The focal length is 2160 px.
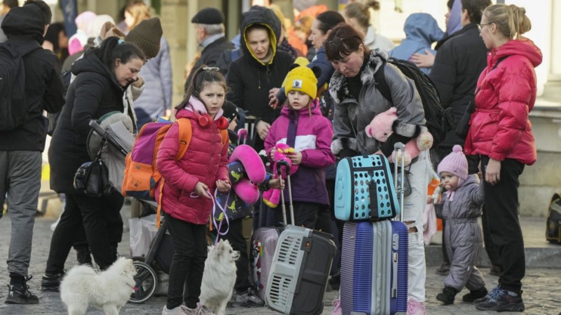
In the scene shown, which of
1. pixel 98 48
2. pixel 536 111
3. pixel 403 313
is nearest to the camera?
pixel 403 313

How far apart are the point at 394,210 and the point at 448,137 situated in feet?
17.5

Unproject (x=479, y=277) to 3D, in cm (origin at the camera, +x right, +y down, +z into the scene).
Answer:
(143, 87, 1556)

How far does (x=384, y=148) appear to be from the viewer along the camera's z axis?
44.8 feet

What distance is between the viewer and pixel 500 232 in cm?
1488

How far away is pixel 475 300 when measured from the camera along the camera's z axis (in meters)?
15.3

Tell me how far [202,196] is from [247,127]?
357 centimetres

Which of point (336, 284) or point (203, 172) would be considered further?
point (336, 284)

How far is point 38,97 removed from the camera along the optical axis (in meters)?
14.8

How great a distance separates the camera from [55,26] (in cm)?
3019

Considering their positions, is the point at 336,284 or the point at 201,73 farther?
the point at 336,284

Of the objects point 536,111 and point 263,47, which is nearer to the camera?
point 263,47

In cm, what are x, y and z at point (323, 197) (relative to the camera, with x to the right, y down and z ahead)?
(31, 29, 1579)

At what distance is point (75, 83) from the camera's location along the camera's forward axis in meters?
15.3

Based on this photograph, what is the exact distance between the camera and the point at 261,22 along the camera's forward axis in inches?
670

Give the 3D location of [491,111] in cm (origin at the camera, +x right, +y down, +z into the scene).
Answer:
(145, -32, 1482)

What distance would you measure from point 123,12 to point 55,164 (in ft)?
43.6

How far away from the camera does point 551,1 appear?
23.4m

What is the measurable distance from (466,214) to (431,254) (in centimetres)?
284

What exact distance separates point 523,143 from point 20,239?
138 inches

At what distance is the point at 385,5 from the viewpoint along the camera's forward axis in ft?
81.8

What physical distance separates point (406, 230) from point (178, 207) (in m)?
1.43

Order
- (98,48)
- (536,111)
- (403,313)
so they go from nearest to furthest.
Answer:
1. (403,313)
2. (98,48)
3. (536,111)
